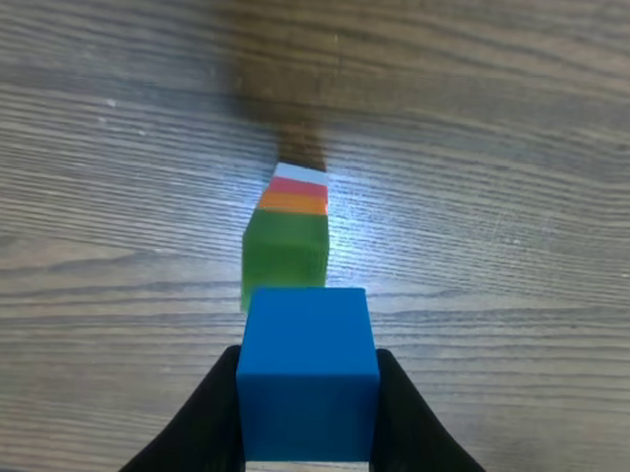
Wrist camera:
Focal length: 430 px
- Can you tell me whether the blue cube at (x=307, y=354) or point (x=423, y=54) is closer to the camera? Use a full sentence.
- The blue cube at (x=307, y=354) and point (x=423, y=54) differ in depth, and the closer of them is the blue cube at (x=307, y=354).
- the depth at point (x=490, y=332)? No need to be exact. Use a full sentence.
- In camera coordinates, point (x=490, y=332) has a depth of 26 cm.
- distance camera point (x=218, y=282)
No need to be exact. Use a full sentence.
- The distance between the lens and point (x=218, y=282) is 25 cm.
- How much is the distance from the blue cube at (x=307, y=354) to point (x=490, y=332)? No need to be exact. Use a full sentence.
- The vector from the blue cube at (x=307, y=354) to point (x=490, y=332) has a length of 21 cm.
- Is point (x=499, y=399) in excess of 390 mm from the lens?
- Nope.
